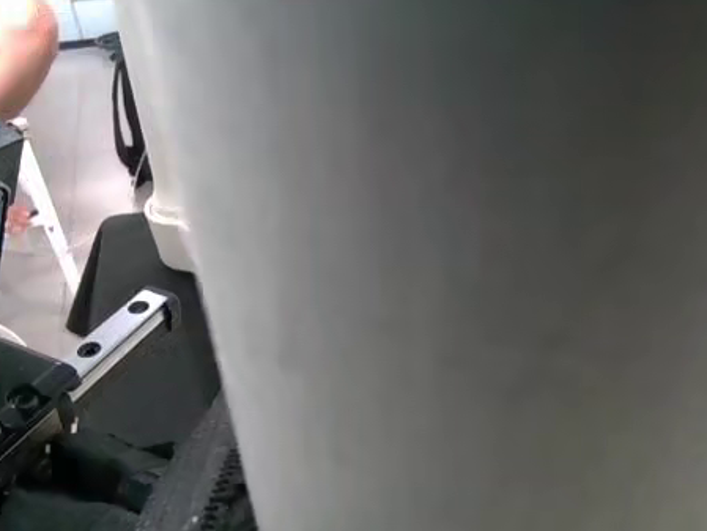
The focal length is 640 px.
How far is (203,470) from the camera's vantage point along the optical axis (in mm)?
68

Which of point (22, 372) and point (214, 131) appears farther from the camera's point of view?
point (22, 372)

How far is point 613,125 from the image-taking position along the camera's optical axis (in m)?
0.039

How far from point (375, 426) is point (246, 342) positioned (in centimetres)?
1.3

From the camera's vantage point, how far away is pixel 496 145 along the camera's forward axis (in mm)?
41

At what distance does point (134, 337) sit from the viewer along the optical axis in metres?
0.187

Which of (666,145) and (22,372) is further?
(22,372)

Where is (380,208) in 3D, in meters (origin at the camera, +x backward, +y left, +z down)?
(-0.044, -0.002, -0.004)

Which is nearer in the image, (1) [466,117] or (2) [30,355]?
(1) [466,117]

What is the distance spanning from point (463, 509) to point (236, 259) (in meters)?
0.029

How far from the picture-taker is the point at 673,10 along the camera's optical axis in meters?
0.037

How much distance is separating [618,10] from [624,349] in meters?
0.023

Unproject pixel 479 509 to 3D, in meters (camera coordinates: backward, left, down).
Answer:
(-0.054, -0.011, 0.021)

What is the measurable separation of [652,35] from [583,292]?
0.017 m

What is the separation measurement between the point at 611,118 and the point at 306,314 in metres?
0.026

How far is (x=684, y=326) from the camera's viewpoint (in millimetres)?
45

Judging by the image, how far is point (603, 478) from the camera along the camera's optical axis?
5.2cm

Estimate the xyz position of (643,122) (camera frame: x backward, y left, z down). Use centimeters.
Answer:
(-3.9, -1.8, -0.9)

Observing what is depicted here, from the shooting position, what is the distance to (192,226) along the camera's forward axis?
52 mm

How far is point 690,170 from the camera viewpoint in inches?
1.59

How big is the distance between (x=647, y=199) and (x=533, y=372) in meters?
0.015
